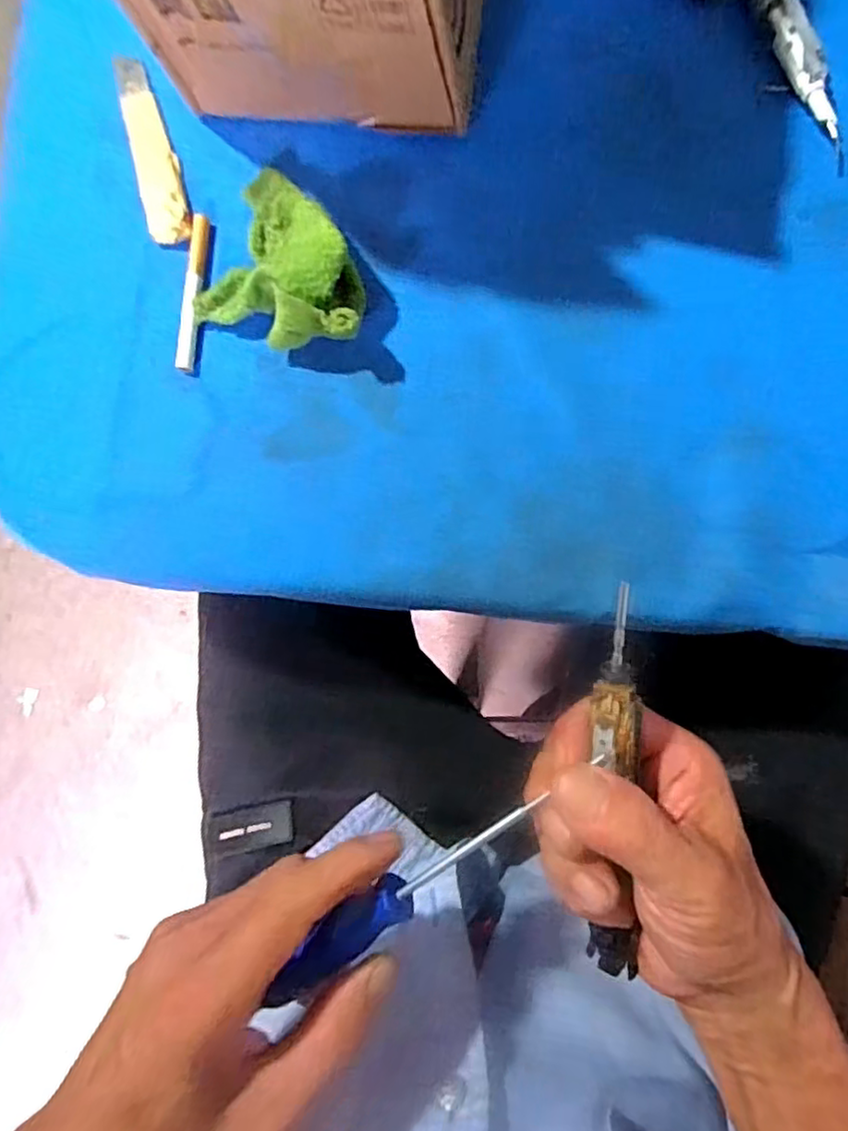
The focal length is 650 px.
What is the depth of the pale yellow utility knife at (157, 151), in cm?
35.3
